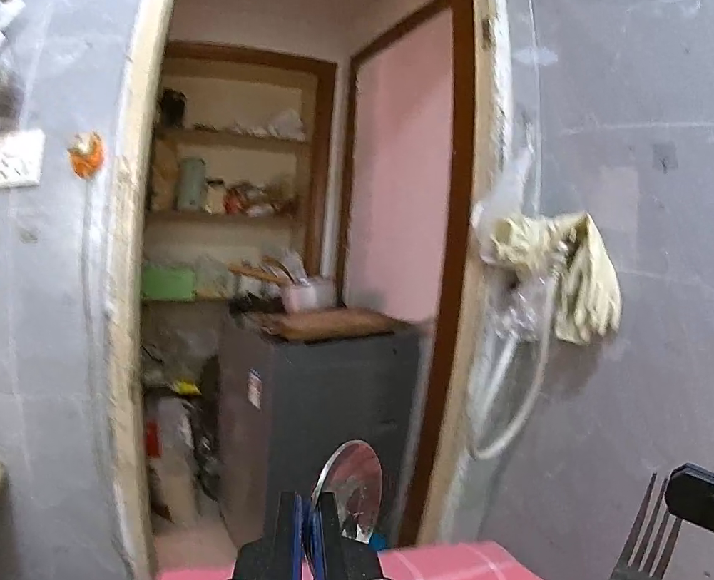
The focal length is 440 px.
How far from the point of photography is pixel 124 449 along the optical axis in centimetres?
62.6

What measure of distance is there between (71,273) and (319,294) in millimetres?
987

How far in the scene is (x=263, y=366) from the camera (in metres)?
1.15

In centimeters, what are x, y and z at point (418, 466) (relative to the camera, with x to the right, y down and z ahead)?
(16.2, 43.4, 103.6)

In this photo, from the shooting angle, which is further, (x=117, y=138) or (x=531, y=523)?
(x=531, y=523)

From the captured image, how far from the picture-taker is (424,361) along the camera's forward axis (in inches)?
52.68

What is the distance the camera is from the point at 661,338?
0.65 meters

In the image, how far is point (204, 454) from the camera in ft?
5.27

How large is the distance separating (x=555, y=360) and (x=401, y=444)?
0.65 meters

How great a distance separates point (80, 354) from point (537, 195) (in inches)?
37.83

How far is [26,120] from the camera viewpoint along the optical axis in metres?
0.50

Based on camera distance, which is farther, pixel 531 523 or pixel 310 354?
pixel 310 354

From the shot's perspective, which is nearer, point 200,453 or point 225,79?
point 200,453

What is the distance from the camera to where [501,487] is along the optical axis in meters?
0.95

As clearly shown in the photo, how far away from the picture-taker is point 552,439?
33.17 inches

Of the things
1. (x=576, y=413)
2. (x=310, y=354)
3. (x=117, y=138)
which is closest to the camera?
(x=117, y=138)

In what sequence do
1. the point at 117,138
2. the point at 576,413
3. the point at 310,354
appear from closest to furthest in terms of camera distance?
the point at 117,138
the point at 576,413
the point at 310,354

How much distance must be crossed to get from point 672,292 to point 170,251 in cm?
185.1

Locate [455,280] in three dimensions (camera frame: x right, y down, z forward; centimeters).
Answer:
(22.2, -2.8, 98.3)

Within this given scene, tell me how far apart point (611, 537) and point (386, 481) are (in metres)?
0.81

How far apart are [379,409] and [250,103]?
1.55 metres

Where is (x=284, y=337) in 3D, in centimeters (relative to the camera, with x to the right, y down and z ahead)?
(-19.4, 12.8, 117.1)

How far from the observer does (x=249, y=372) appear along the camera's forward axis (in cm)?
123.3
